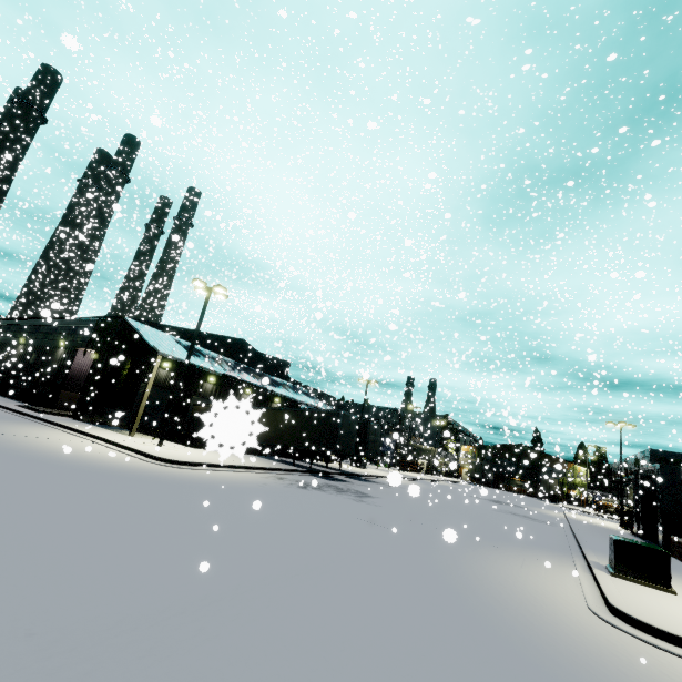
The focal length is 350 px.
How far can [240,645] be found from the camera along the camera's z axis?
4.05m

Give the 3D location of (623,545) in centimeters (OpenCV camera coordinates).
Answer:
(877, 638, 1108)

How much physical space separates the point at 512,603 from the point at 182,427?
1173 inches

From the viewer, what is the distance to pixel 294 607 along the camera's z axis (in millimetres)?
5237

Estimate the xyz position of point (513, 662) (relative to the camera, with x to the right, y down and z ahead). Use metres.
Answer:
(2.45, 4.57, 5.02)

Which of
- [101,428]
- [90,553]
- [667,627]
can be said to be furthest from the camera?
[101,428]

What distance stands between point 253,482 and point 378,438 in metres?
16.0

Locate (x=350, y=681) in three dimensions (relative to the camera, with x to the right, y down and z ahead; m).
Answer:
(0.10, 3.72, 3.84)

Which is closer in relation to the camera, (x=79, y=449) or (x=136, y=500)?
(x=136, y=500)

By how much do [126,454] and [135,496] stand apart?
796 centimetres

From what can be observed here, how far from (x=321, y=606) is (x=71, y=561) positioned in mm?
3779

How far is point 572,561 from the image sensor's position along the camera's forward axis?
1336 cm

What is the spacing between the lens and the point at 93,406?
24971 mm

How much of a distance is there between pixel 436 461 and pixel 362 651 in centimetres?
780

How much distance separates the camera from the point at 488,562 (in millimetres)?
10453

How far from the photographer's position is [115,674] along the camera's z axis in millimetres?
3228

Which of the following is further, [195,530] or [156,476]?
[156,476]

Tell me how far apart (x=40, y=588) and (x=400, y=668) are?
455 cm

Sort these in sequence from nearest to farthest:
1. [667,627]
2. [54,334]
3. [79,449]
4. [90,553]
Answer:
[90,553], [667,627], [79,449], [54,334]

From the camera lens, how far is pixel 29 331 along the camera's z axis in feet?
116

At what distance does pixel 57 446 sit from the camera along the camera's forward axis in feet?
47.5

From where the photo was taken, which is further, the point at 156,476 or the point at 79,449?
the point at 79,449

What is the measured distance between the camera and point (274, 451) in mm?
41802
